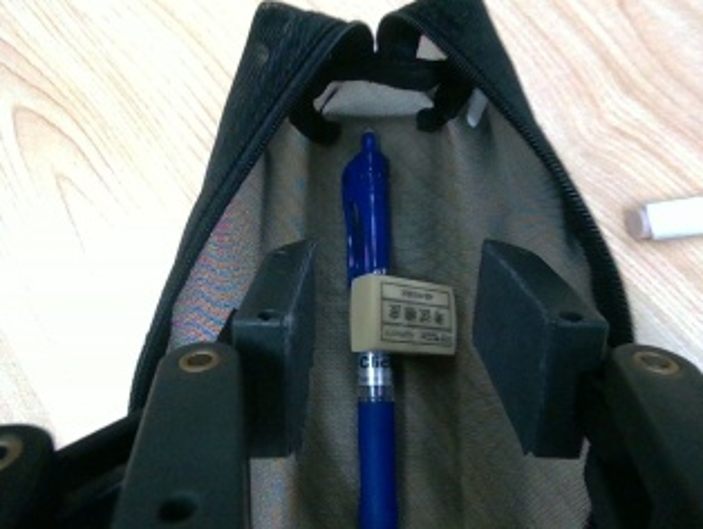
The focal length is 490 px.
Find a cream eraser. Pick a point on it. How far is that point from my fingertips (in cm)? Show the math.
Where the fingertips would meet: at (387, 288), depth ≈ 11.2 cm
Cream eraser: at (399, 308), depth ≈ 15.0 cm
Ahead = object depth - fingertip depth = 15.0 - 11.2 = 3.8 cm
Right of the fingertips ≈ 0.7 cm
Down from the fingertips ≈ 0.8 cm
Distance = √(ahead² + right² + down²) = √(3.8² + 0.7² + 0.8²) = 3.9 cm
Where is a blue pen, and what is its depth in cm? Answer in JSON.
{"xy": [368, 169], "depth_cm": 17.4}
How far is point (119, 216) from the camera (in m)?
0.184
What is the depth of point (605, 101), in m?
0.184
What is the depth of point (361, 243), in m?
0.168
